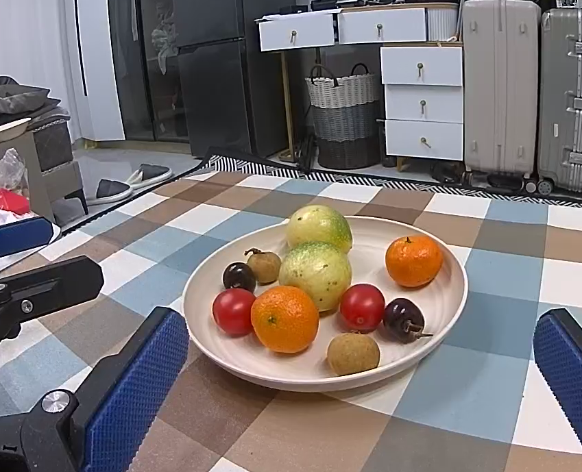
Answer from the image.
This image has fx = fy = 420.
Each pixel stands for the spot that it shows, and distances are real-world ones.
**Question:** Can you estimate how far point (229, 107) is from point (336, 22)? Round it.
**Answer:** Estimated: 0.8 meters.

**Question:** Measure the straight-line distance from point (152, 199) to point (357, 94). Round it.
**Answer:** I'd say 1.8 meters.

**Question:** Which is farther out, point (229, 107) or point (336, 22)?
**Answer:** The more distant is point (229, 107).

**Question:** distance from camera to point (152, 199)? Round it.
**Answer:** It's about 0.6 meters away.

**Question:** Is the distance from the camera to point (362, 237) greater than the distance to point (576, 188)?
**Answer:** No

